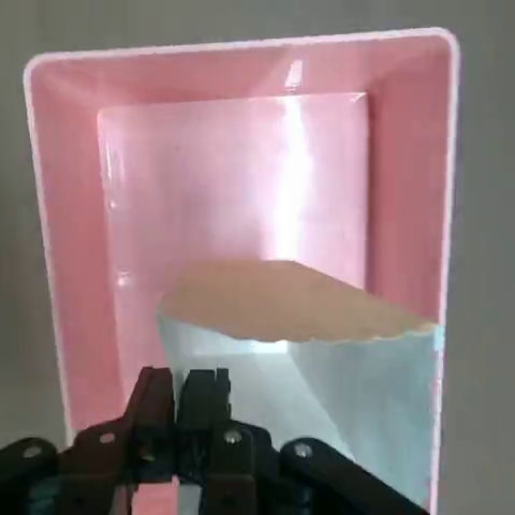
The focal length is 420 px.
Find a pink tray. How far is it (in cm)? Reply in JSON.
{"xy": [304, 149], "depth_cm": 32.8}
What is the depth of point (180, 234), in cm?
34.3
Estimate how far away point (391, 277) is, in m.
0.308
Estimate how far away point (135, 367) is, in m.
0.364
